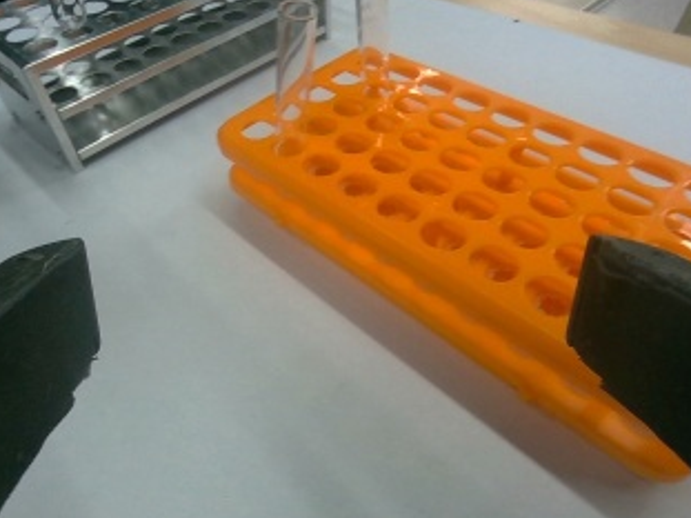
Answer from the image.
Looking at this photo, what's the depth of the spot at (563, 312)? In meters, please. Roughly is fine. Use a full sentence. From the viewpoint of this photo, the spot at (563, 312) is 0.18 meters away.
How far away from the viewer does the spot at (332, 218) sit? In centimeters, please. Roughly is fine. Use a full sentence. From the lens, the spot at (332, 218) is about 21 centimeters away.
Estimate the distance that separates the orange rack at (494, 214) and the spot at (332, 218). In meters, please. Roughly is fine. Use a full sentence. Between the orange rack at (494, 214) and the spot at (332, 218), the distance is 0.07 meters.
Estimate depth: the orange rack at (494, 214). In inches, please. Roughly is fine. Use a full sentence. The depth of the orange rack at (494, 214) is 8 inches.
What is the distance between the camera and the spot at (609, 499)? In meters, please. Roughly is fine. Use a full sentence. The camera sees the spot at (609, 499) at a depth of 0.18 meters.
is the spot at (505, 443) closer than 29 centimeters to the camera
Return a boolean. True
